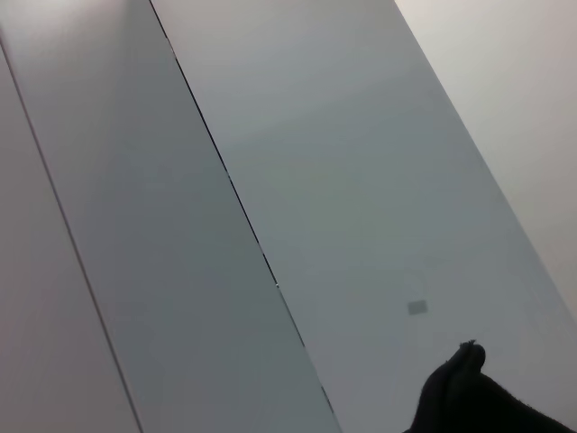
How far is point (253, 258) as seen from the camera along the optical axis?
924mm

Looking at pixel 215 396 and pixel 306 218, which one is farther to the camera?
pixel 306 218

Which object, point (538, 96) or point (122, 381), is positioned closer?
point (122, 381)

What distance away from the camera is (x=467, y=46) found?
195.2 centimetres

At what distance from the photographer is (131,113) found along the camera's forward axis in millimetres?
809

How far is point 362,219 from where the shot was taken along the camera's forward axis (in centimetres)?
92.4

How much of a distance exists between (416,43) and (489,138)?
1.093 m

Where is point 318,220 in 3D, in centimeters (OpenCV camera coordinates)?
(6.3, 0.2, 94.3)

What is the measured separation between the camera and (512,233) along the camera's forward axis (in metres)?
0.864

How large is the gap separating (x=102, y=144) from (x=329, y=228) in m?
0.400

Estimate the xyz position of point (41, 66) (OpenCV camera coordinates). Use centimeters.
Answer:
(-29.8, -19.0, 68.7)

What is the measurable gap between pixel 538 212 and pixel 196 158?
4.565 feet

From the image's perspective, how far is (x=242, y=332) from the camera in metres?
0.800

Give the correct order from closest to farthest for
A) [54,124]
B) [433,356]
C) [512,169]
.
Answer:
[54,124] < [433,356] < [512,169]

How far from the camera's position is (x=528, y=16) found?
1914 mm

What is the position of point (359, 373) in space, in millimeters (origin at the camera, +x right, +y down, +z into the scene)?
(126, 253, 902)

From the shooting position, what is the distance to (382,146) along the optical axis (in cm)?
92.7

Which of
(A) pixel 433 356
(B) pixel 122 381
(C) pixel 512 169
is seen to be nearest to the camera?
(B) pixel 122 381

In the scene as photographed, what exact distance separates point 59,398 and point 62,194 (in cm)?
22.8

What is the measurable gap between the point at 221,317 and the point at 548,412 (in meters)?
0.504

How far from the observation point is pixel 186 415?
632mm

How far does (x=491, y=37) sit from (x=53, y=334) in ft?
6.089

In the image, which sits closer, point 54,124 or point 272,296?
point 54,124
